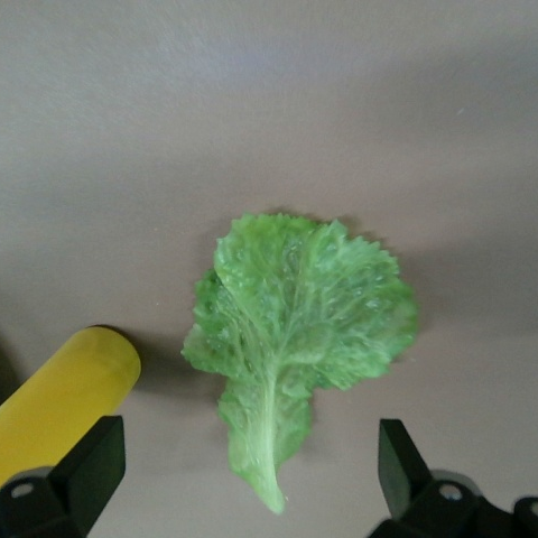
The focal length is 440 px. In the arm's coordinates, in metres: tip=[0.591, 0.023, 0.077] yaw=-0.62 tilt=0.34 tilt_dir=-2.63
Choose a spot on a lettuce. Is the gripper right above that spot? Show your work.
Lettuce: pixel (305, 307)
Where the gripper would land: (279, 337)
Offset right in the picture ~ 0.013 m
Offset up in the picture ~ 0.015 m
Picture right, in the arm's axes = (cos(yaw), sin(yaw)) = (cos(-0.62), sin(-0.62)) = (0.814, -0.581)
Picture up, in the arm's axes = (-sin(yaw), cos(yaw)) = (0.581, 0.814)
Move = offset right * picture right + offset up * picture up = 0.013 * (0.814, -0.581) + 0.015 * (0.581, 0.814) = (0.019, 0.005) m
Target = tip + move = (0.591, 0.023) + (0.019, 0.005) = (0.610, 0.028) m
Length of the move = sqrt(0.019**2 + 0.005**2) = 0.01965 m
Lined up (within 0.02 m)? 0.01965 < 0.02, so yes
